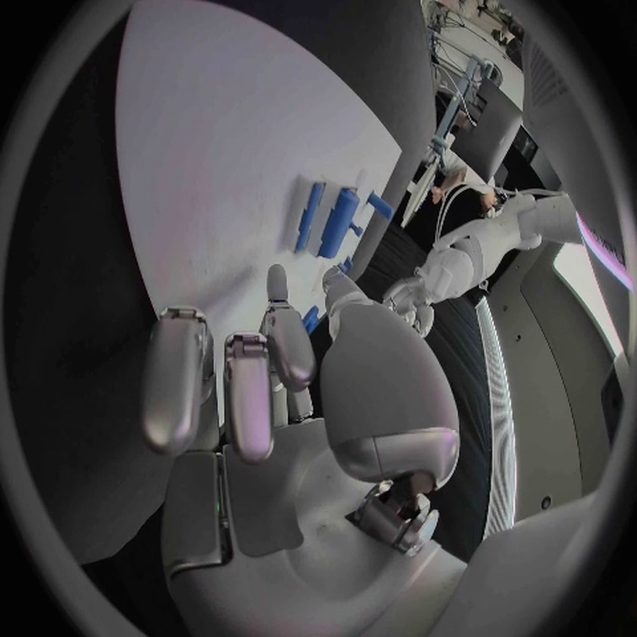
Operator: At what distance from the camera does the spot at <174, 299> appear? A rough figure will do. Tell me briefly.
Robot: About 85 mm.
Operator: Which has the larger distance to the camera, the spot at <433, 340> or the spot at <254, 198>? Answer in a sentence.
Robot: That's the spot at <433, 340>.
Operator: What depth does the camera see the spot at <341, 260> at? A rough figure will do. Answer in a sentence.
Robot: That's 323 mm.
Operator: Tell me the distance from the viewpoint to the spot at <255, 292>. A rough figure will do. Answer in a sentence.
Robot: I'd say 158 mm.
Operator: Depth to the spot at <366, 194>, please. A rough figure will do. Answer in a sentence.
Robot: I'd estimate 230 mm.
